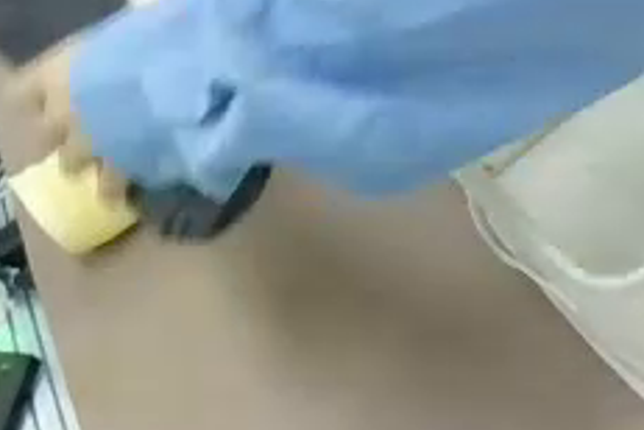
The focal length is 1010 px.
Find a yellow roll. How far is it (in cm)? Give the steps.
Position in the image: (68, 208)
Opposite edges: (36, 165), (108, 242)
Size in the image = √((108 - 36)² + (242 - 165)²) = 105 px
Physical size ≈ 8.6 cm
Distance = focal length · physical size / size in the image = 1010 · 8.6 / 105 = 82.7 cm
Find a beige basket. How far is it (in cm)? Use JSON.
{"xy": [631, 194], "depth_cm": 62.5}
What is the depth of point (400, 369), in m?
0.64
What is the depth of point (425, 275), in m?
0.67
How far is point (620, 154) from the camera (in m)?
0.64
